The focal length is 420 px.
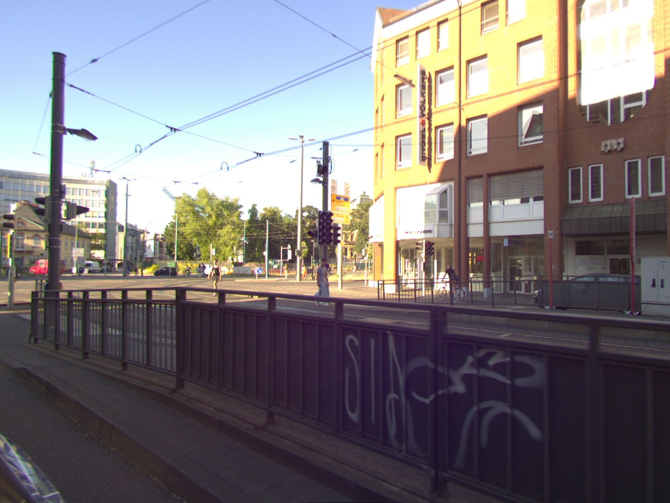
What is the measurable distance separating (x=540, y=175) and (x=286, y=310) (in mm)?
14559

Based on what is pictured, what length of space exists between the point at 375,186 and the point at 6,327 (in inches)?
964

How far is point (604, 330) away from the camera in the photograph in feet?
28.9

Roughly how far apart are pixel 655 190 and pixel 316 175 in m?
16.5

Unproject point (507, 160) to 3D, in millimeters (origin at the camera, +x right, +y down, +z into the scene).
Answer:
(9035, -4614, 21595)

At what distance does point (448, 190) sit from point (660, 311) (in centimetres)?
1517

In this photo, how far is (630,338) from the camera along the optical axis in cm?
855

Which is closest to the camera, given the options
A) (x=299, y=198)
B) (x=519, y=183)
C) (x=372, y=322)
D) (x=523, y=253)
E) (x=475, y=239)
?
(x=372, y=322)

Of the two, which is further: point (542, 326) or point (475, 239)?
point (475, 239)

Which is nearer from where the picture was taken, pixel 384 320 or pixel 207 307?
pixel 384 320

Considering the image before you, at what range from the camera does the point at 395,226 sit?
26.6 meters

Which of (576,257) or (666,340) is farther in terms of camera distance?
(576,257)

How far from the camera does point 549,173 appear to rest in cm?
2013

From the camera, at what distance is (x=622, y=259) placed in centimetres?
2062

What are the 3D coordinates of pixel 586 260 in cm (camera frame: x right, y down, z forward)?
(1333, 49, 2172)

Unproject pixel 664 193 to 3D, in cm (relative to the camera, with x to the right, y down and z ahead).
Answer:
(1584, -270, 1958)

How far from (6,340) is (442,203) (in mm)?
20338

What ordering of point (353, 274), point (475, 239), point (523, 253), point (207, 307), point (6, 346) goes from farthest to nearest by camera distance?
point (353, 274), point (523, 253), point (475, 239), point (207, 307), point (6, 346)

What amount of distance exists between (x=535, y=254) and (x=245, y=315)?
20344mm

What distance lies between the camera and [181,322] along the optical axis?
11.8m

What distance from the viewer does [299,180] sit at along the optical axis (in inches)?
1688

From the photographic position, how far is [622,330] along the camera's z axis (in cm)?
861

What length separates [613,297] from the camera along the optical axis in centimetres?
1060
